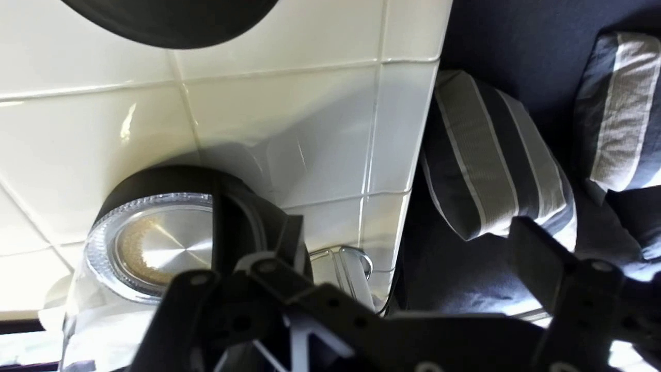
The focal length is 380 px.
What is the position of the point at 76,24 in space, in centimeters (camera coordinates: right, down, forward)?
(-16.4, -10.4, 24.2)

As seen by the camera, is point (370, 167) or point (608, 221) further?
point (608, 221)

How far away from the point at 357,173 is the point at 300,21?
0.552ft

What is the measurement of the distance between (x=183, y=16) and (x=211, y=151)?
121 mm

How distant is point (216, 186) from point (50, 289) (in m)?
0.252

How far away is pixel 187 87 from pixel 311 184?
0.155 metres

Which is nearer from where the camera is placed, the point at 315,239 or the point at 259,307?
the point at 259,307

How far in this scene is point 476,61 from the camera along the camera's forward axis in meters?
0.884

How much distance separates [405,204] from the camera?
45.4 centimetres

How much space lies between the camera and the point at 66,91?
0.268 meters

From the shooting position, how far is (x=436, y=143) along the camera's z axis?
0.809 metres

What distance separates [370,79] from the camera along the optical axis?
1.063 feet

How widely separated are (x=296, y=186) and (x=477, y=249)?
711 mm

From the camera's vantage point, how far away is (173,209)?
31.5 centimetres

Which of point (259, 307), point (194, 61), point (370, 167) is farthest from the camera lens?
point (370, 167)

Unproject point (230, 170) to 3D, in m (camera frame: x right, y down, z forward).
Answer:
(-0.096, -0.016, 0.350)

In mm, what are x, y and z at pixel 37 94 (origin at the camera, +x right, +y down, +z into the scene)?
(-210, -66, 268)

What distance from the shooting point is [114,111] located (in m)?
0.286

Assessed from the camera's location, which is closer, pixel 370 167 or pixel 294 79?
pixel 294 79

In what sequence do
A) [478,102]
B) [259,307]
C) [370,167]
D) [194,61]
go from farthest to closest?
[478,102]
[370,167]
[194,61]
[259,307]

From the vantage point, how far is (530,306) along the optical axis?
1087 mm

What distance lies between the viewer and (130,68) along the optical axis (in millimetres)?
268

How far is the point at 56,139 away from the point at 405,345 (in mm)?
320
